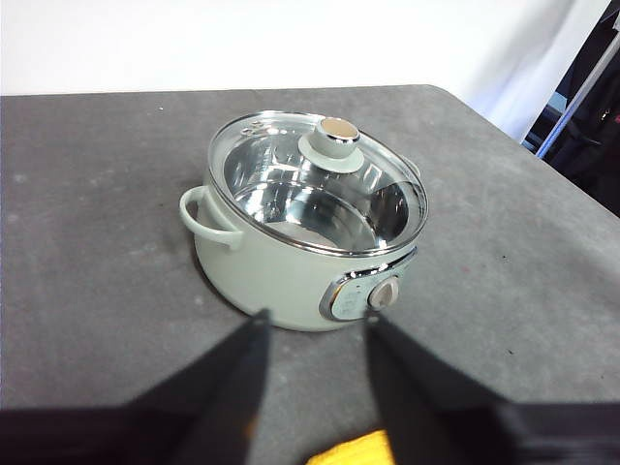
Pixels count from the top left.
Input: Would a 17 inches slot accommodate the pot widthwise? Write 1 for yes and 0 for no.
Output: 1
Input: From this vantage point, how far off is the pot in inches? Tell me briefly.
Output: About 15.6 inches.
